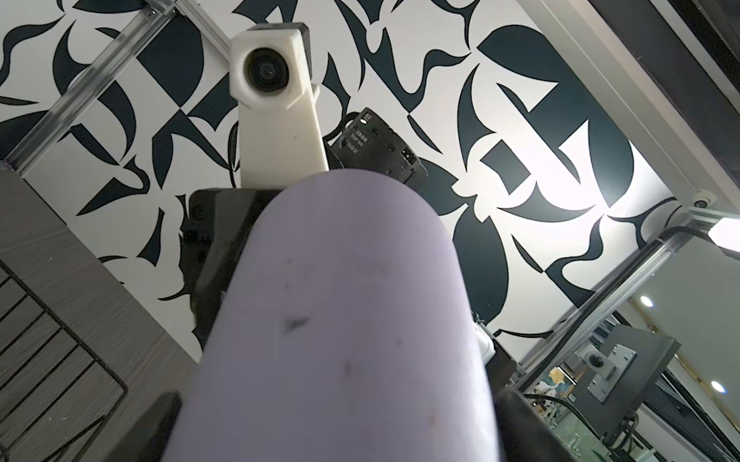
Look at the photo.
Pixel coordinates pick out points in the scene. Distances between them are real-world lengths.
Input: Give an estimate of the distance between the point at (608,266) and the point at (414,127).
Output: 48.5cm
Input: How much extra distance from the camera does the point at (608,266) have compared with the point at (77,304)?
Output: 26.2cm
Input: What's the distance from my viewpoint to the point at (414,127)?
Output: 81.8cm
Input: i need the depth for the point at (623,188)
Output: 88.3cm
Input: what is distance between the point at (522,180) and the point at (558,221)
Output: 11.0cm
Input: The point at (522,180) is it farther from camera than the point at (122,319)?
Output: Yes
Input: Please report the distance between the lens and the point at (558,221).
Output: 88.1cm
